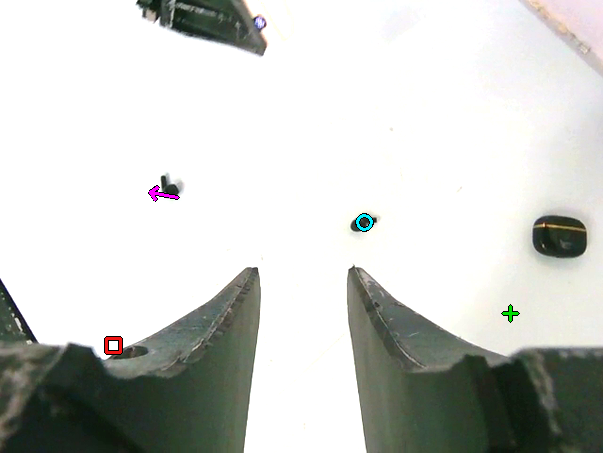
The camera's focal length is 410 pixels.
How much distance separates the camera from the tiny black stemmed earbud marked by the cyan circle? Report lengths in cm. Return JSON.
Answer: {"estimate_cm": 44.0}
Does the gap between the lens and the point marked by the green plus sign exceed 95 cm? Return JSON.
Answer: {"estimate": false}
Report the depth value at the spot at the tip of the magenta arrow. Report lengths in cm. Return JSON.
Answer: {"estimate_cm": 46.6}
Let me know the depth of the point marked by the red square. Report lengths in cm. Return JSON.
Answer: {"estimate_cm": 42.7}
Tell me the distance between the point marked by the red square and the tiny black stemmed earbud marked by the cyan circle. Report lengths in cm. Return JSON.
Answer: {"estimate_cm": 29.6}
